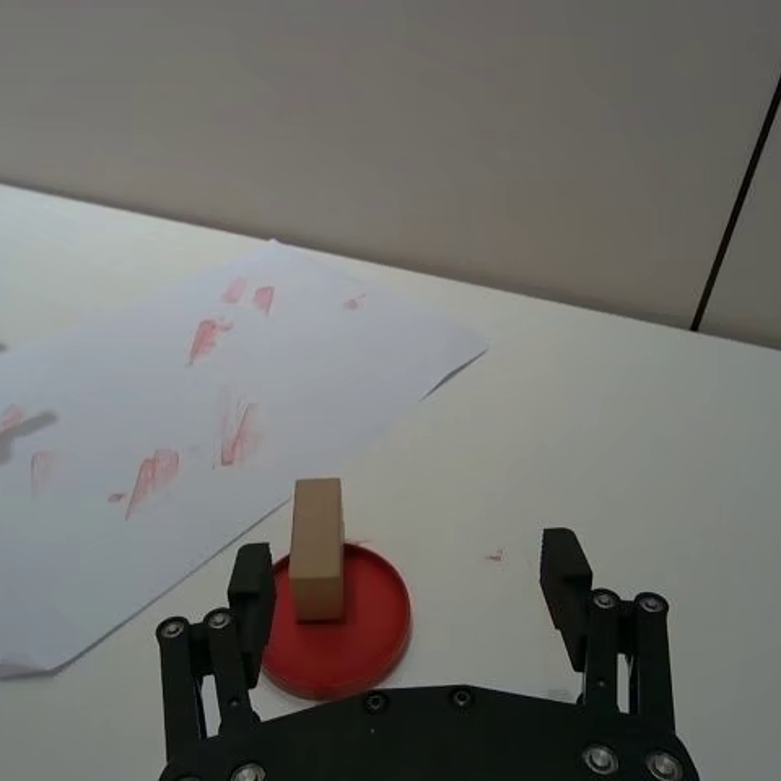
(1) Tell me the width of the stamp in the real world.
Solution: Approx. 1.9 cm
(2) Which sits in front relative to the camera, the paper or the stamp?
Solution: The stamp
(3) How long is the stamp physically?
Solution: Approx. 5.4 cm
